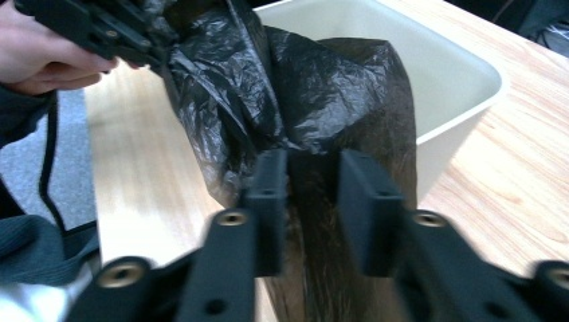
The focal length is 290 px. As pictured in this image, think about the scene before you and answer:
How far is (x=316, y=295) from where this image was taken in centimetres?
11.8

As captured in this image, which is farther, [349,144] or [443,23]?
[443,23]

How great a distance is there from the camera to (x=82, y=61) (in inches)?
8.01

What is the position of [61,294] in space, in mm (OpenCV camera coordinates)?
(-205, 122, 266)

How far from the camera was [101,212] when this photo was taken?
0.281 meters

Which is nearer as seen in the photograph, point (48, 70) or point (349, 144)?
point (349, 144)

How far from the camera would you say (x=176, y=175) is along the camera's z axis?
0.996 feet

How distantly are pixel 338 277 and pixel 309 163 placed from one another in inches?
1.97

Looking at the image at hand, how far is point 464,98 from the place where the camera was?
0.185m

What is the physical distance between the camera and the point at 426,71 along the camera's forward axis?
0.202 m

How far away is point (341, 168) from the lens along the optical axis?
10.2cm

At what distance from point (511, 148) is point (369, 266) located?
309 mm

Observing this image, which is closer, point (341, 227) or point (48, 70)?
point (341, 227)

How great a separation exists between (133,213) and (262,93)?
0.714ft

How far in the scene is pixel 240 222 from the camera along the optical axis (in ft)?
0.235

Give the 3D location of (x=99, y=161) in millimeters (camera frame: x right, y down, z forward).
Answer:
(-203, 0, 321)

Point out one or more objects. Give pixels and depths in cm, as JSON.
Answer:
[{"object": "bin", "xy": [462, 74], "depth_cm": 17.9}, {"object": "bag", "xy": [322, 87], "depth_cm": 12.7}]

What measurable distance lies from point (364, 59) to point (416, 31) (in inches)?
3.01
